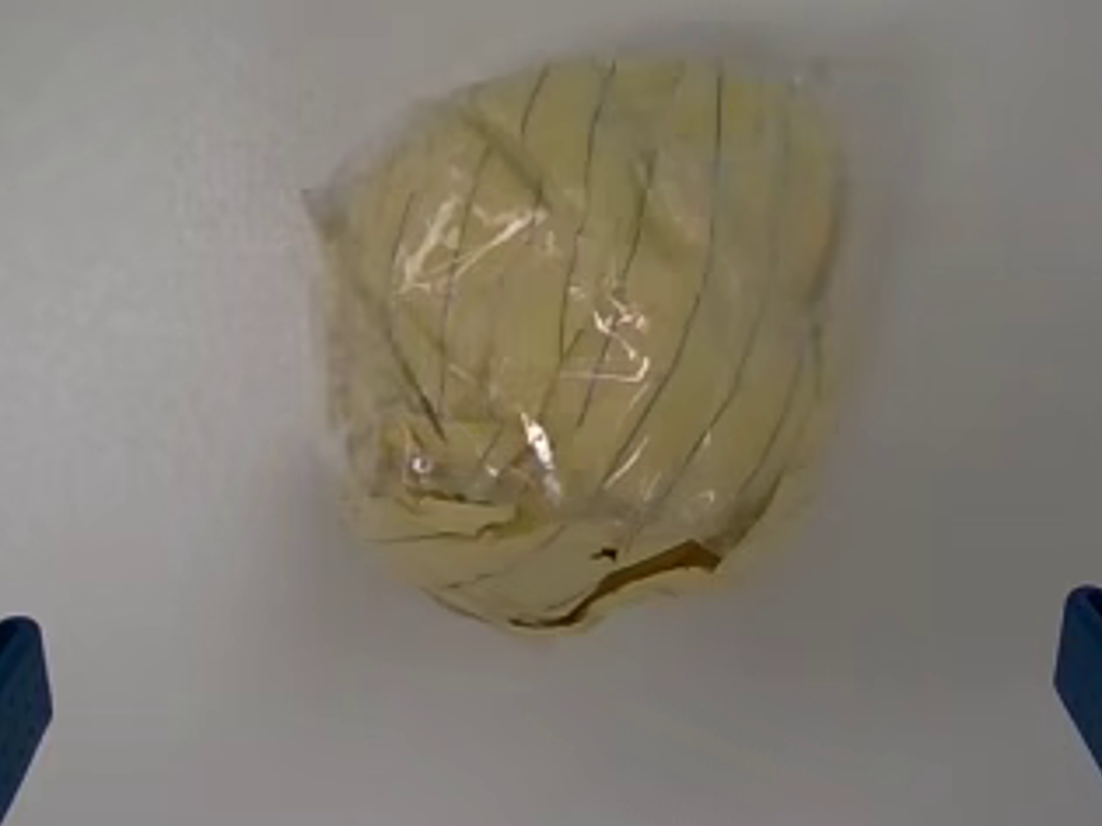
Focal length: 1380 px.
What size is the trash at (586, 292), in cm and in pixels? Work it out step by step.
Real size: about 6.2 cm
Edges: (566, 57), (613, 604)
Size in pixels = sqrt((613 - 566)^2 + (604 - 57)^2) = 549 px
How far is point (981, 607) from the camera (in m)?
0.20
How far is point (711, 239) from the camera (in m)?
0.14
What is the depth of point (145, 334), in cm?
19.4
